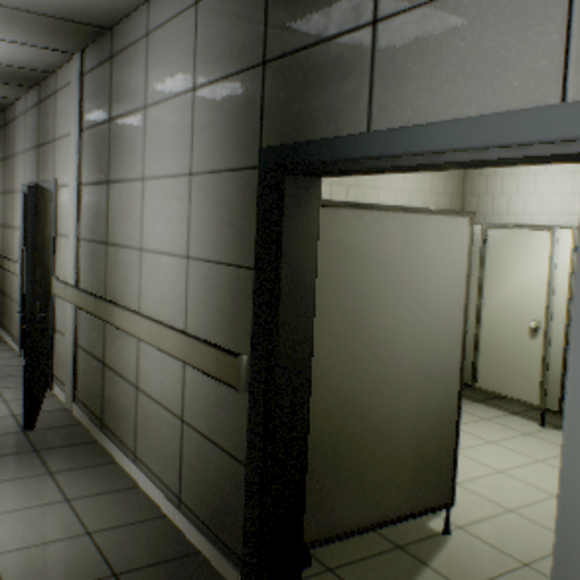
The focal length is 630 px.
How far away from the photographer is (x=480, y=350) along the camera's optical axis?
6.74 metres

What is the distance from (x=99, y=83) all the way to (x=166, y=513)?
3437 millimetres

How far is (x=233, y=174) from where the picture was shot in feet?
10.6

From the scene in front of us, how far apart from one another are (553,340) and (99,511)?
428 cm

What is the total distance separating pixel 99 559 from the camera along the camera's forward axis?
137 inches

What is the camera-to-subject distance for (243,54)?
3133 mm

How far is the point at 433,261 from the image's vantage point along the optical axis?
3.56 metres

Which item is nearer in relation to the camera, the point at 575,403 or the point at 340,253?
the point at 575,403

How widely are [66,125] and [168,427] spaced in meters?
3.60

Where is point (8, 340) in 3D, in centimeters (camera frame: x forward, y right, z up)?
(899, -390, -68)

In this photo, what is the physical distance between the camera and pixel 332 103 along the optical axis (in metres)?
2.51

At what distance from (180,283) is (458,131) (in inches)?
90.9

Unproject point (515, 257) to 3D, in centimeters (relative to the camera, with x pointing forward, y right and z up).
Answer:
(632, 231, 34)

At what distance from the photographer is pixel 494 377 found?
659 cm

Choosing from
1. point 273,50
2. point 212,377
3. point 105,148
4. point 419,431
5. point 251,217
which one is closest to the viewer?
point 273,50

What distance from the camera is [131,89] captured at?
180 inches

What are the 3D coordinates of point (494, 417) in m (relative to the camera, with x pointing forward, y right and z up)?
(6.38, 2.09, -1.28)

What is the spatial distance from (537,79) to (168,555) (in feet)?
10.0

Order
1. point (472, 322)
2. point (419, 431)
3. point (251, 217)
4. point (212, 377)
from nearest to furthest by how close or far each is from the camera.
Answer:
point (251, 217), point (212, 377), point (419, 431), point (472, 322)

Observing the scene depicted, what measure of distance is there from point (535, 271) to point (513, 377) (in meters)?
1.12

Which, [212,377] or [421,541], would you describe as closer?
[212,377]

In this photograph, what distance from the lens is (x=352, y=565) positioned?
350 centimetres

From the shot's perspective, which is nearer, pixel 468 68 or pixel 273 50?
pixel 468 68
